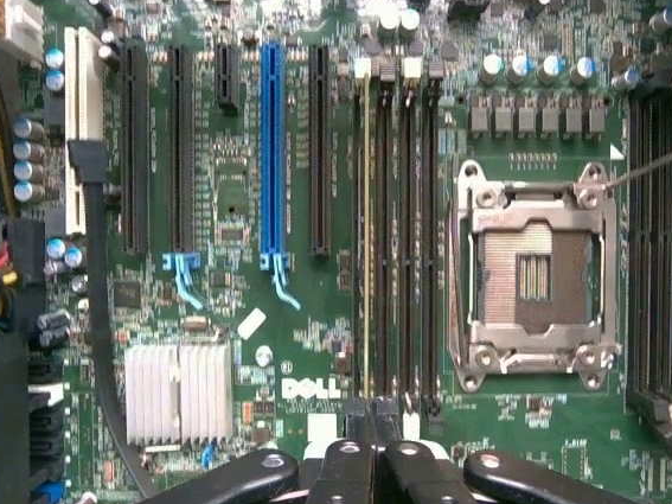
Q: What depth does the camera see the empty processor socket @ (x=535, y=278) at?
A: 20.5 centimeters
Q: Estimate depth: the spot at (x=250, y=170).
A: 20.9 centimeters
Q: What depth would a depth sensor at the camera report for the ram @ (x=365, y=240)?
A: 20.3 centimeters
